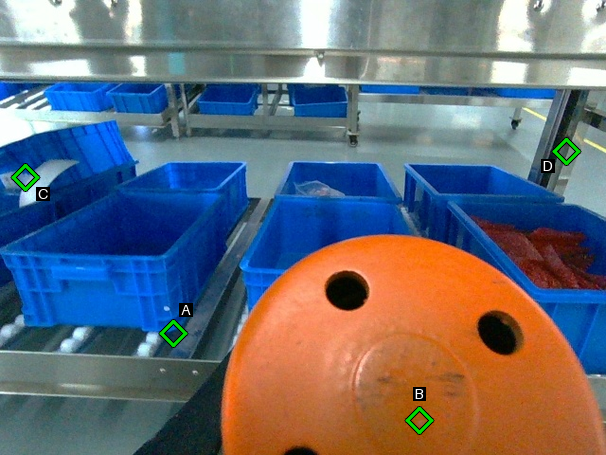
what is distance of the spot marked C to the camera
106.6 cm

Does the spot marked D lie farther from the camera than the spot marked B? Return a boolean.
true

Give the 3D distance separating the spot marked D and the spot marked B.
138.4 cm

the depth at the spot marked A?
76.3 cm

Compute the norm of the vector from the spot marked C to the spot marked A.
70.8 cm

